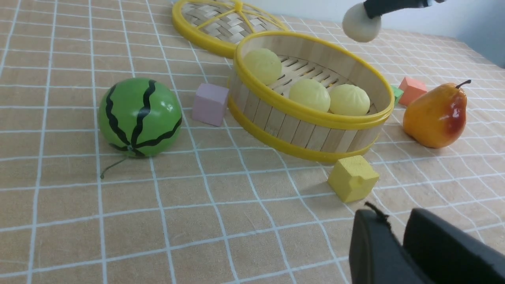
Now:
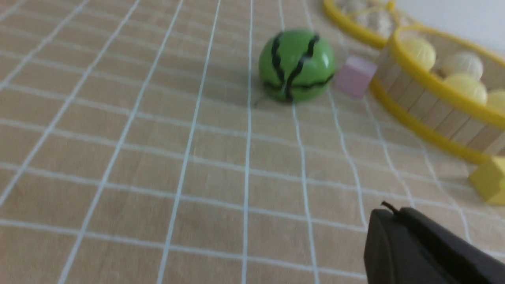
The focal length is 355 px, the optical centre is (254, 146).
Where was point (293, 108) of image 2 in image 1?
[151, 161]
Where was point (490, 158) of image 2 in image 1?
[339, 161]
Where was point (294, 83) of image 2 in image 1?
[139, 141]
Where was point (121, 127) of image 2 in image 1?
out of view
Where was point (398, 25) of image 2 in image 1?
[249, 28]
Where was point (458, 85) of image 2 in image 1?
[302, 93]
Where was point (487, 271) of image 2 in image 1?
on the gripper
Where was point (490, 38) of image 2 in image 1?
[339, 14]
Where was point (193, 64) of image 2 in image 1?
[25, 143]
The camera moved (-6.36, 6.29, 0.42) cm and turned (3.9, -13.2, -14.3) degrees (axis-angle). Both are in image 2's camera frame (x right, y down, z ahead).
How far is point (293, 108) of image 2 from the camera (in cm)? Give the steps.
In image 1: (151, 161)
Lens distortion: small
With the camera's turn undone = (151, 161) rotated by (-3.9, 13.2, 14.3) degrees = (231, 169)
Shift in x = 231 - 293 = -62 px
Pixels from centre = 231 - 254 = -23 px
Depth = (focal length * move right - pixels from centre * move ahead) / shift = (355 * (-6.36) - (-23) * 0.42) / (-62) = (-2257.8 - (-9.66)) / (-62) = -2248.14 / (-62) = 36.3 cm
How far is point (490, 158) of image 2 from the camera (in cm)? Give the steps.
In image 1: (339, 161)
Lens distortion: small
With the camera's turn undone = (339, 161) rotated by (-3.9, 13.2, 14.3) degrees = (422, 221)
Shift in x = 422 - 490 = -68 px
Pixels from centre = 422 - 254 = 168 px
Depth = (focal length * move right - pixels from centre * move ahead) / shift = (355 * (-6.36) - 168 * 0.42) / (-68) = (-2257.8 - 70.56) / (-68) = -2328.36 / (-68) = 34.2 cm
